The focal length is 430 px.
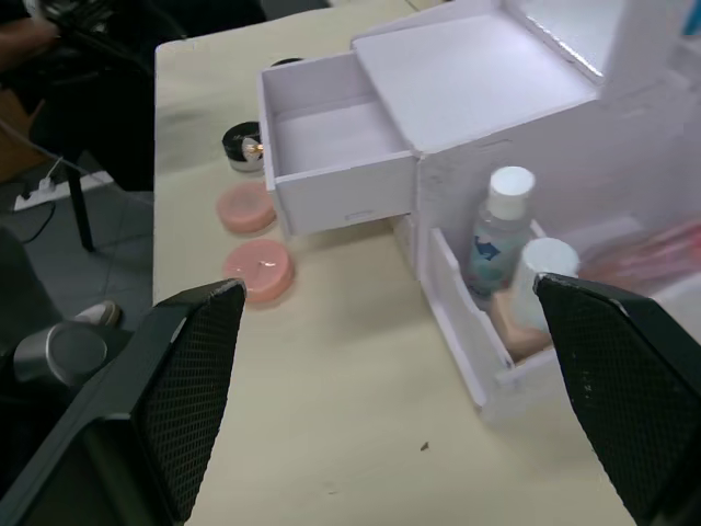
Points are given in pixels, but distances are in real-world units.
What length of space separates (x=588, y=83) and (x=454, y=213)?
11.3 centimetres

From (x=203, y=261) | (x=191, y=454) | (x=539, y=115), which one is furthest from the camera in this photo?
(x=203, y=261)

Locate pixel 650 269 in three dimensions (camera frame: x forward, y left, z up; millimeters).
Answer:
(226, -159, -5)

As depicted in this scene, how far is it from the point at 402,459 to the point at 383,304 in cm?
10.8

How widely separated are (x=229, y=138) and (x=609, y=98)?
32.2cm

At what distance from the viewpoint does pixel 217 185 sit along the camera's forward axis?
0.417 m

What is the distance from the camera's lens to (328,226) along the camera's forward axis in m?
0.276

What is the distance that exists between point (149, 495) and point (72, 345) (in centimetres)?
47.0

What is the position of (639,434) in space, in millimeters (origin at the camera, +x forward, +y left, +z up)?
(68, -46, -28)

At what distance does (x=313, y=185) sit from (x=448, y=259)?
0.300ft

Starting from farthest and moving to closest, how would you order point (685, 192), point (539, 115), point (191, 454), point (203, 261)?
point (203, 261), point (685, 192), point (539, 115), point (191, 454)

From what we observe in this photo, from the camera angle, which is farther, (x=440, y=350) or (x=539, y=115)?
(x=440, y=350)

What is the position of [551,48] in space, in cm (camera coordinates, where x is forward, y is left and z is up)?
(29.2, -13.8, 14.5)

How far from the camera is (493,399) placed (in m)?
0.228

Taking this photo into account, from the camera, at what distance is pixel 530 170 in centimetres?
26.2

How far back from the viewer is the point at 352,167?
0.804 ft

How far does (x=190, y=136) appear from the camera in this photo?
0.472 metres

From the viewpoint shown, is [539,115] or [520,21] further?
[520,21]

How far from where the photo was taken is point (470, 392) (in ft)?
0.875

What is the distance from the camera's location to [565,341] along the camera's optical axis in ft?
0.299

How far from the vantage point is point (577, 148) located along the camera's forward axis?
0.260 meters

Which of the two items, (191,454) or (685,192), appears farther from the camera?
(685,192)

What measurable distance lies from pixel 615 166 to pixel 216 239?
1.013ft
